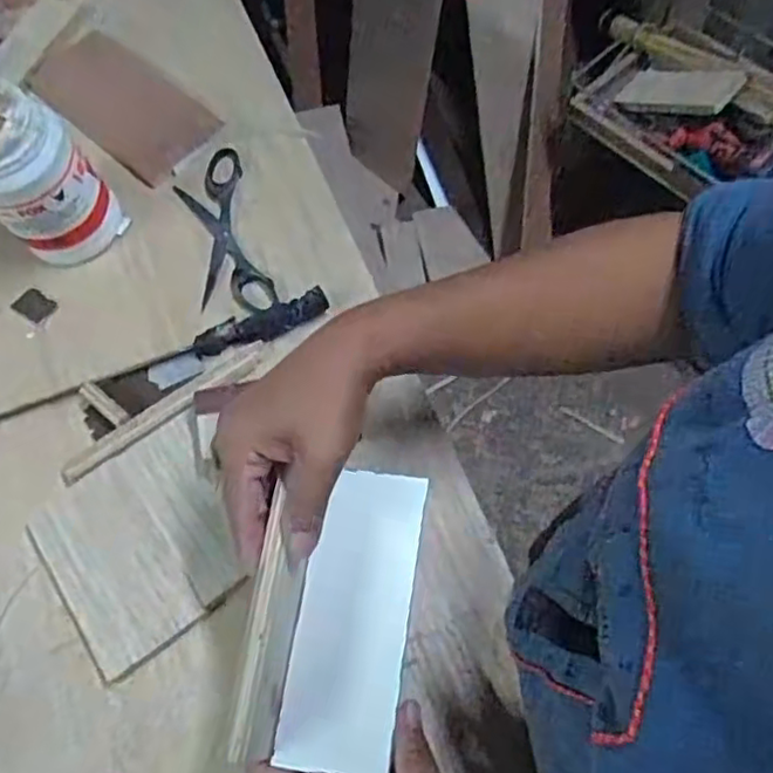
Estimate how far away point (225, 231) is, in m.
0.59
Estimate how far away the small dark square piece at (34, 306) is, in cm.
57.5
